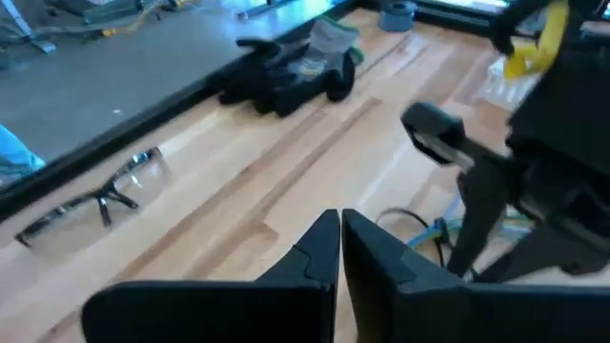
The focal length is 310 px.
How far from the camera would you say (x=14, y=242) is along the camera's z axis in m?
0.29

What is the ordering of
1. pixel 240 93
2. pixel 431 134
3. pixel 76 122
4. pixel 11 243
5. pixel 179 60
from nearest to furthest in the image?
1. pixel 431 134
2. pixel 11 243
3. pixel 240 93
4. pixel 76 122
5. pixel 179 60

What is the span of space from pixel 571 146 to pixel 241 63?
40.8 centimetres

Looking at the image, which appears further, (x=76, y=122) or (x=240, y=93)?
(x=76, y=122)

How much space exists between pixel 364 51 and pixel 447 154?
1.211 feet

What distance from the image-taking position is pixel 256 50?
0.48 meters

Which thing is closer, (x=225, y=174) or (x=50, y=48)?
(x=225, y=174)

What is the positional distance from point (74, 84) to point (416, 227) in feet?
8.24

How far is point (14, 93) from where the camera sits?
198.9 cm

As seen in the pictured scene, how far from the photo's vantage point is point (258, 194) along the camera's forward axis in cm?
32.1

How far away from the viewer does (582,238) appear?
15.0 cm

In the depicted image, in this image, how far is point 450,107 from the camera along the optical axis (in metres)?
0.41

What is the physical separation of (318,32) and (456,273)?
0.43 meters

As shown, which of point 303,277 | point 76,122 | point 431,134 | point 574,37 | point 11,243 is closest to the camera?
point 303,277

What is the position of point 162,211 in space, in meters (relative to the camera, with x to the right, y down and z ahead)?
(-0.147, 0.037, 0.310)

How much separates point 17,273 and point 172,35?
2.71 metres

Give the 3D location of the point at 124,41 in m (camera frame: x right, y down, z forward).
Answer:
(-1.491, -1.083, 2.482)

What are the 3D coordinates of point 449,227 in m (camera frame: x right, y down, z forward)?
(0.133, 0.050, 0.288)

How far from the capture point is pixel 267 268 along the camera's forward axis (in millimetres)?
267

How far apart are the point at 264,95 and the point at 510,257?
1.076 ft

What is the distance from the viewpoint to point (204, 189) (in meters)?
0.33

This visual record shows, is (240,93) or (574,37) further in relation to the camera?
(240,93)

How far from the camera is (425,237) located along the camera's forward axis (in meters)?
0.28
